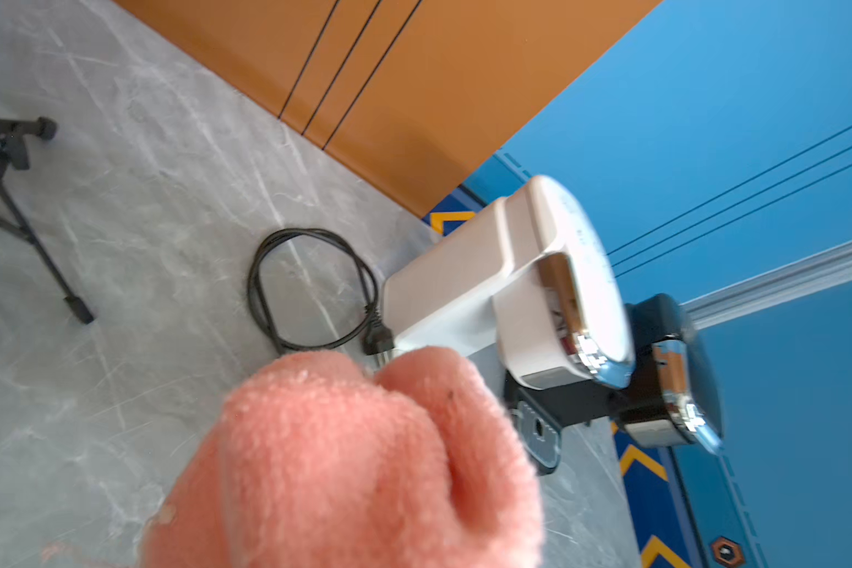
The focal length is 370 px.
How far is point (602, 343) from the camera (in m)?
0.294
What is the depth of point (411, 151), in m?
0.555
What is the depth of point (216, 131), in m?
0.433
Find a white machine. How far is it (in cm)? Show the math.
Position in the image: (517, 285)
Edge pixels: (459, 229), (554, 385)
Span in the image = sqrt((554 - 459)^2 + (385 - 229)^2) = 183 px
Physical span: about 18.1 cm
Depth = focal length * physical span / span in the image = 370 * 18.1 / 183 = 36.6 cm
